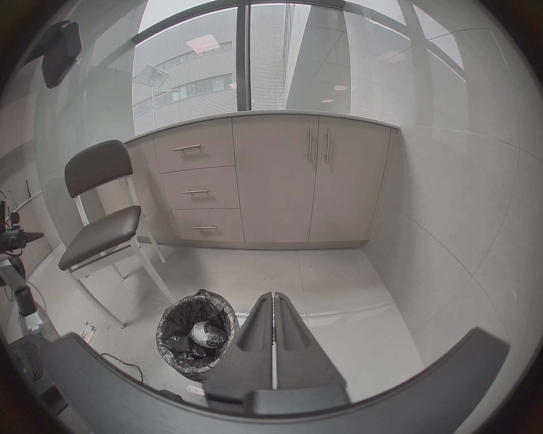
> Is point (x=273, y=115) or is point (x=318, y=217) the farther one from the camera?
point (x=318, y=217)
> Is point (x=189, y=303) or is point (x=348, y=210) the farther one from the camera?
point (x=348, y=210)
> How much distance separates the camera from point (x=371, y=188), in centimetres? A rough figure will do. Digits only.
68
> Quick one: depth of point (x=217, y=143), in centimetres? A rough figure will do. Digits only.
61
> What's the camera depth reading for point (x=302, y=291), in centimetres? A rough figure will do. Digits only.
68
